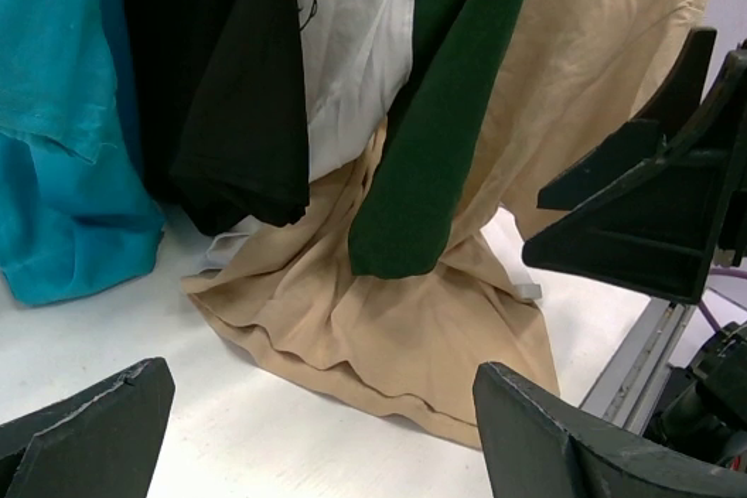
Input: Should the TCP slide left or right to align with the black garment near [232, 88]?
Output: Left.
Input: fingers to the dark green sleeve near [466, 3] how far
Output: Approximately 303 millimetres.
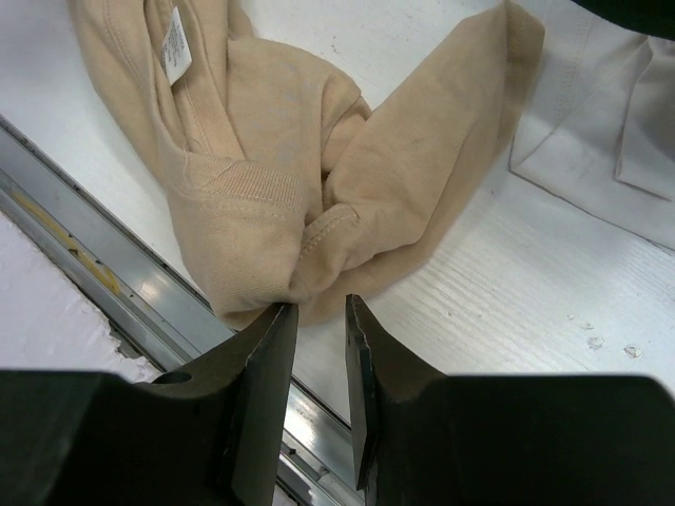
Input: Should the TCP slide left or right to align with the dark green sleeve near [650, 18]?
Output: Right.
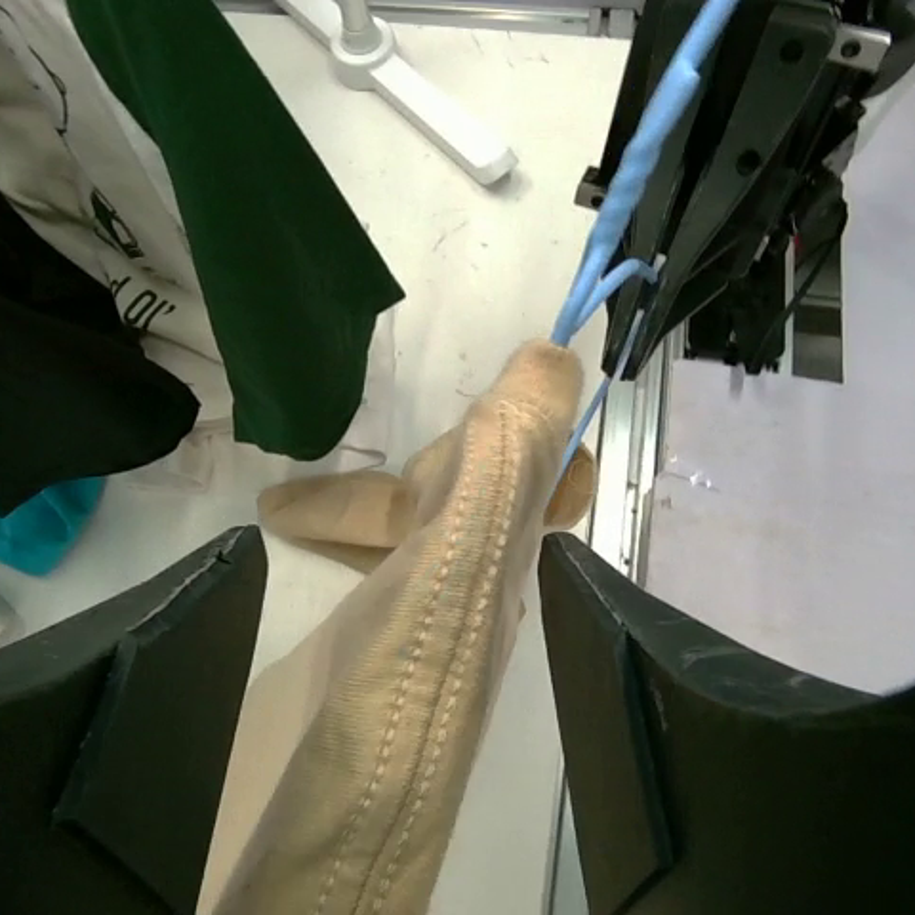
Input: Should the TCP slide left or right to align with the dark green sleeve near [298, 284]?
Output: Left.
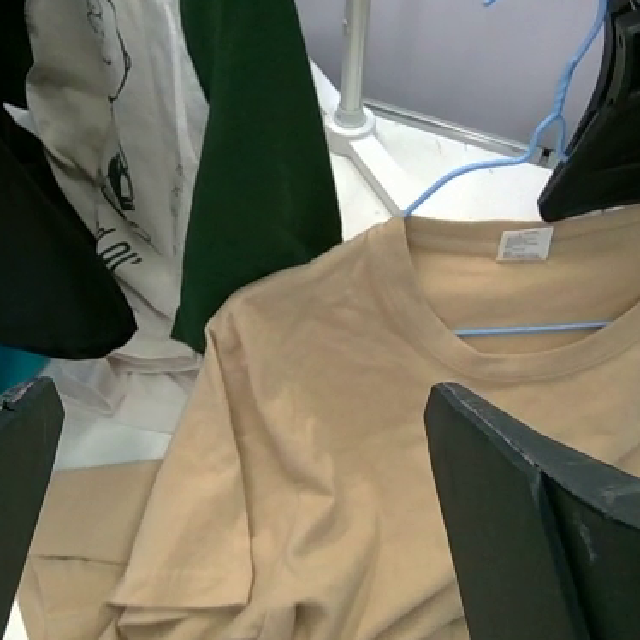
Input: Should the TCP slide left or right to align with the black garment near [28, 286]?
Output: Left.
